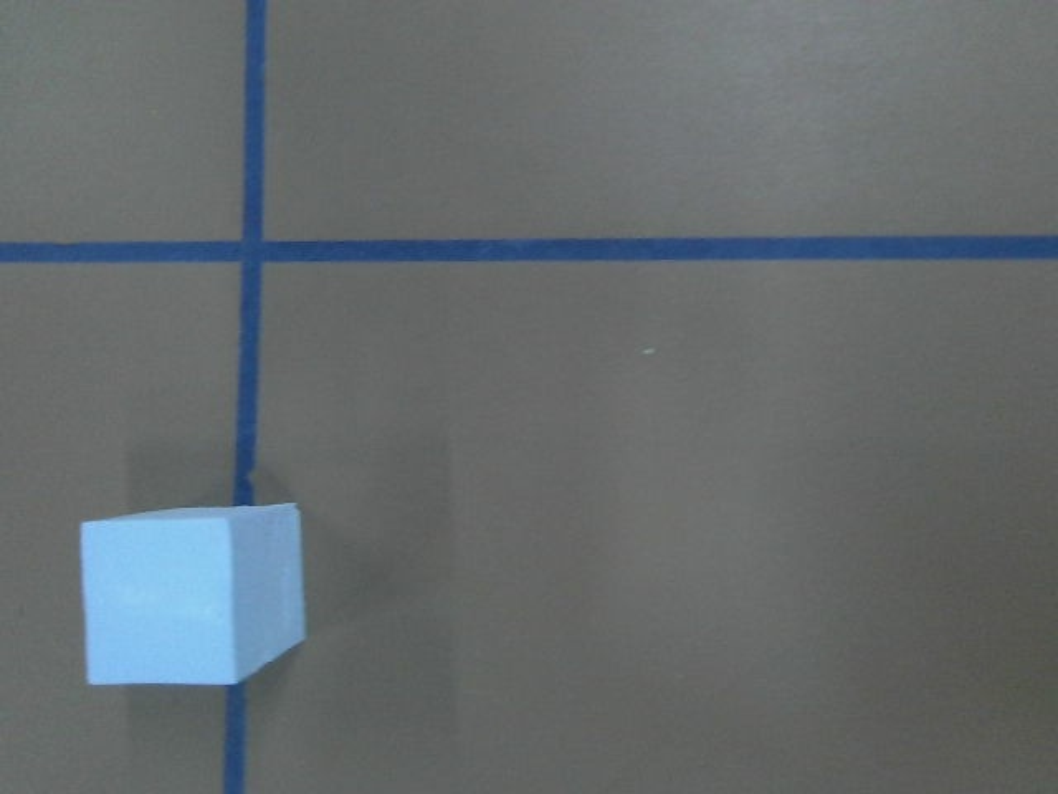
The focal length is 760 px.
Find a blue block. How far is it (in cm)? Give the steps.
Position in the image: (192, 588)
Edges: (85, 600), (301, 593)
Size in pixels = sqrt((301 - 85)^2 + (600 - 593)^2) = 216 px
Physical size ≈ 8.3 cm
Distance from the camera = focal length * physical size / size in pixels = 760 * 8.3 / 216 = 29.2 cm
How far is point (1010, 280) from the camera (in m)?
0.310
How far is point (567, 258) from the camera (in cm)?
33.3
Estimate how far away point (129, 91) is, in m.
0.360
